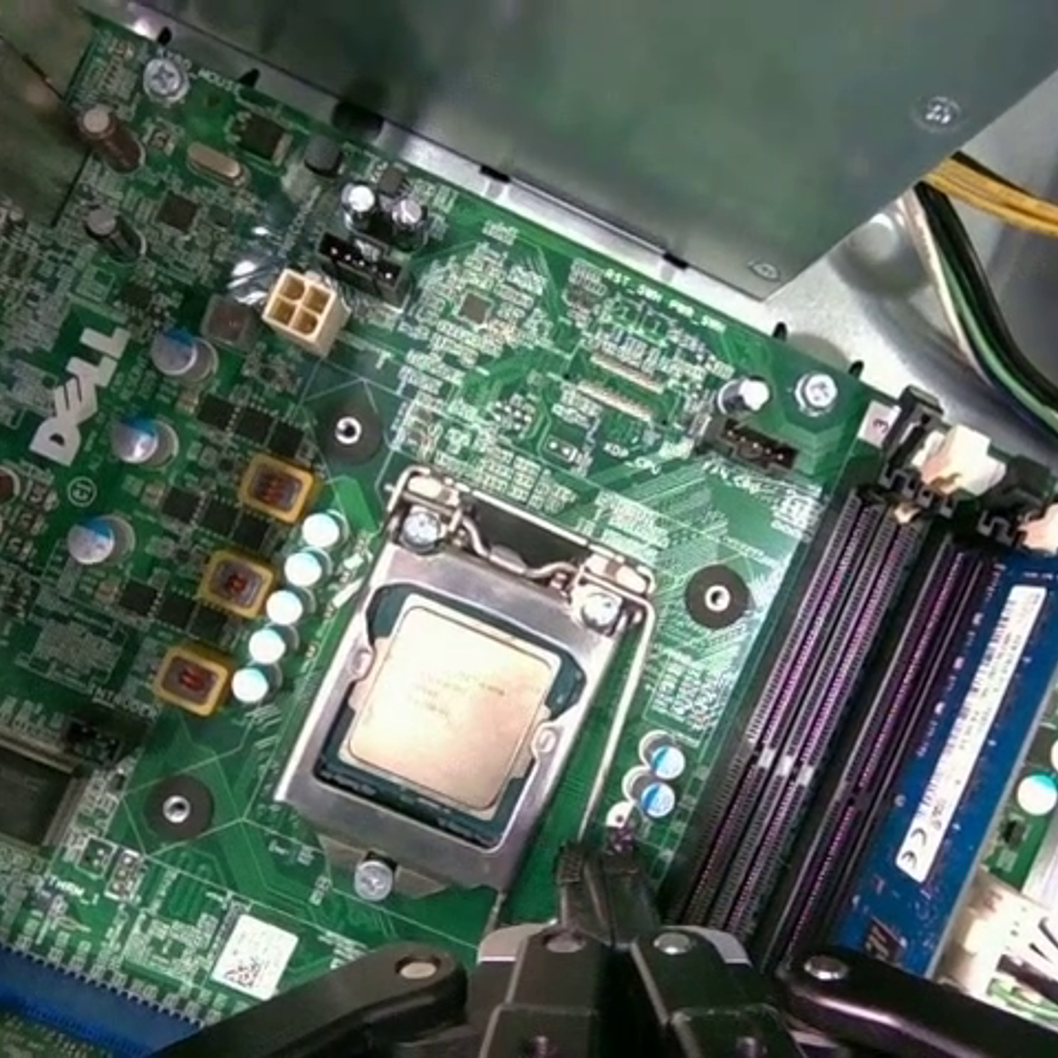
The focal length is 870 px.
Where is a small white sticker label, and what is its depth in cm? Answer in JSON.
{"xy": [258, 948], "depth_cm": 15.9}
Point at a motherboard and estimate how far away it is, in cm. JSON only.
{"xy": [333, 549], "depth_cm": 15.8}
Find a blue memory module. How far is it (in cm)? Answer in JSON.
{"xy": [955, 781], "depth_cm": 14.6}
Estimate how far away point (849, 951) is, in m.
0.107
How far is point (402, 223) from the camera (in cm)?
14.9
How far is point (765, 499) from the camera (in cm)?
16.7
